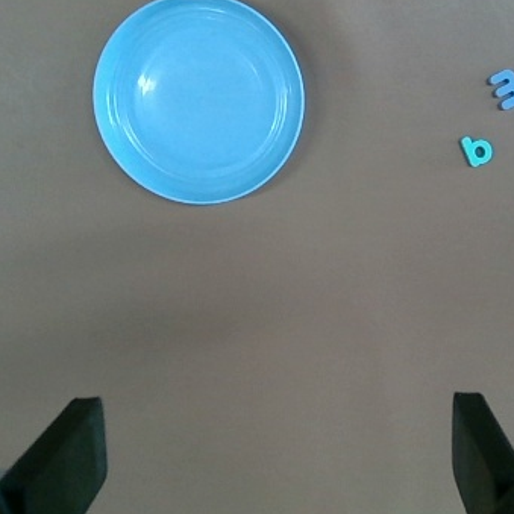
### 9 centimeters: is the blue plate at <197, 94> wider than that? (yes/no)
yes

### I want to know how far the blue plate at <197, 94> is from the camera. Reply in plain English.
The range from the camera to the blue plate at <197, 94> is 56.9 centimeters.

